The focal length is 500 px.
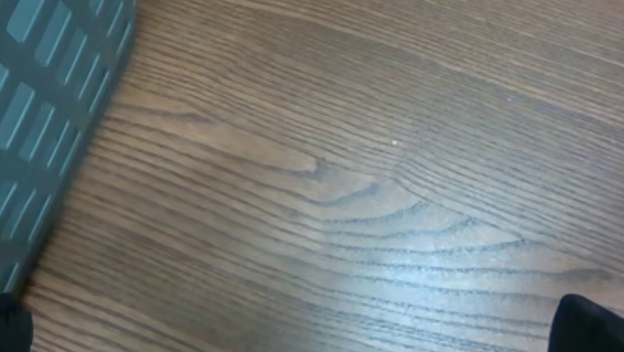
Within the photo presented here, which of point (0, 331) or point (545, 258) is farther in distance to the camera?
point (545, 258)

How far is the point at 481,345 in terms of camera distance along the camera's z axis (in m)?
0.295

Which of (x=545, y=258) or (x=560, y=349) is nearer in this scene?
(x=560, y=349)

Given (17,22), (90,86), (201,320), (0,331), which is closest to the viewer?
(0,331)

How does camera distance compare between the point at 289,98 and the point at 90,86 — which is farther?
the point at 289,98

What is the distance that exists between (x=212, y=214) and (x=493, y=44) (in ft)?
0.711

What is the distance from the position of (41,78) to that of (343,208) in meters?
0.181

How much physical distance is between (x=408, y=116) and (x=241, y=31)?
124 mm

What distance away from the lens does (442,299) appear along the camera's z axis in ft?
0.979

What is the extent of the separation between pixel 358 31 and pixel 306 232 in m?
0.138

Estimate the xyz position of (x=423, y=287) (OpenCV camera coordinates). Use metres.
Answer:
(0.065, 0.065, 0.299)

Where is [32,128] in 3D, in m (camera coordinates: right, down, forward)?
(-0.118, -0.020, 0.200)

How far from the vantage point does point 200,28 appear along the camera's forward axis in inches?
12.70

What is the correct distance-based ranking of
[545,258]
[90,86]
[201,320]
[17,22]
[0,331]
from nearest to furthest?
1. [0,331]
2. [17,22]
3. [90,86]
4. [201,320]
5. [545,258]

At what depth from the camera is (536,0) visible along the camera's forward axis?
0.343m

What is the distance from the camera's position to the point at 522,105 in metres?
0.327

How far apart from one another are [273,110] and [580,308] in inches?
9.71

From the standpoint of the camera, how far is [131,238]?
0.959 feet

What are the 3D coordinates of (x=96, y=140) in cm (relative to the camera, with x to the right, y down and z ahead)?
(-13.5, -2.2, 30.2)

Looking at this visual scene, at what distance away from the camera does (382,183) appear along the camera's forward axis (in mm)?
310

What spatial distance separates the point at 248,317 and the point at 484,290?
13.9cm

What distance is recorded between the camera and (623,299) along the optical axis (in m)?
0.306

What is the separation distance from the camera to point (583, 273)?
308 mm
